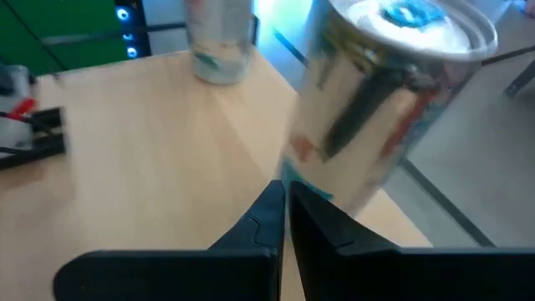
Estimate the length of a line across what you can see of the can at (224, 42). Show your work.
Physical size ≈ 5.3 cm
Opposite edges: (189, 42), (250, 42)
Size in pixels = 250 - 189 = 61 px
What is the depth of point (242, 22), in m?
0.220
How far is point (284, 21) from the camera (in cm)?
252.2
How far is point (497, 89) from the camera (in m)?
2.144
